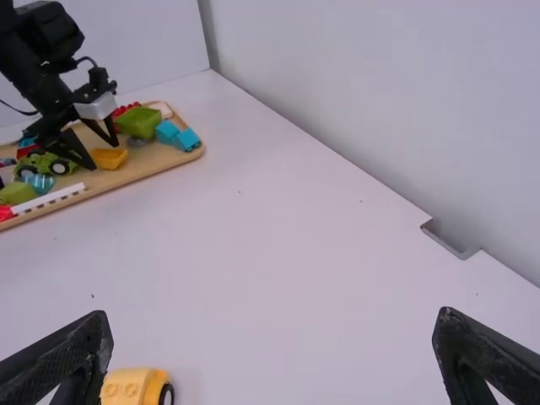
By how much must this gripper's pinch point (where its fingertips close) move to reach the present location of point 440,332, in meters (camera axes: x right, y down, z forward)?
(0.046, 0.000, -0.004)

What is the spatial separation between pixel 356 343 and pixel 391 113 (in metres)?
0.306

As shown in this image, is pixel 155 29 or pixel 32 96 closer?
pixel 32 96

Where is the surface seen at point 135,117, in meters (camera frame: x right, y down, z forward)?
(-0.250, -0.164, 0.608)

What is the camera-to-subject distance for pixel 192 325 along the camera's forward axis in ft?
1.094

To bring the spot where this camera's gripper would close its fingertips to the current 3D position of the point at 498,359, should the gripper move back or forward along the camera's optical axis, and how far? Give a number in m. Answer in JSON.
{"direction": "back", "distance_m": 0.027}

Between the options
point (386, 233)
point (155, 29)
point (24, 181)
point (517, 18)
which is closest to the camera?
point (517, 18)

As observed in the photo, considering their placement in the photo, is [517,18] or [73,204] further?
[73,204]

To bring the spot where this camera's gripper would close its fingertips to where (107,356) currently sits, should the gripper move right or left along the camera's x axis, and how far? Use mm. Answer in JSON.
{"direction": "left", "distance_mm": 48}

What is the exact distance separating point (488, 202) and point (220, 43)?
72.5 centimetres

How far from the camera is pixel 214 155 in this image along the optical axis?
570 mm

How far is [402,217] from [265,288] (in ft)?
0.671

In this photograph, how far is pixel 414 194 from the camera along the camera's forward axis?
0.470 meters

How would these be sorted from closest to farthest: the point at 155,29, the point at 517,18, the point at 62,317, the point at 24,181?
the point at 517,18 → the point at 62,317 → the point at 24,181 → the point at 155,29

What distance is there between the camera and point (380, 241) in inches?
15.82

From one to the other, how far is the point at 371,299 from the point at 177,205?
0.951ft

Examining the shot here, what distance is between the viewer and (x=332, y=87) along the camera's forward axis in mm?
539

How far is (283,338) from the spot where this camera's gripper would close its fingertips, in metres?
0.242

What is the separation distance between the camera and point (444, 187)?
16.67 inches

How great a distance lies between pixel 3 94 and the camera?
67.9 cm

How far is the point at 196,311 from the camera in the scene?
34.5 cm

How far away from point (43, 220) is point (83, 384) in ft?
1.568

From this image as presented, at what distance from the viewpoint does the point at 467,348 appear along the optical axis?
0.078 metres

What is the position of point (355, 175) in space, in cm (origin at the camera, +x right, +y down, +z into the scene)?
(12.9, -4.6, 50.5)

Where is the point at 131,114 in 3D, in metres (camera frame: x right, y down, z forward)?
(-0.259, -0.170, 0.609)

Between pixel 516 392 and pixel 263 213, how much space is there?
1.292 ft

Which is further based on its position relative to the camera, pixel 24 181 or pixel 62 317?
pixel 24 181
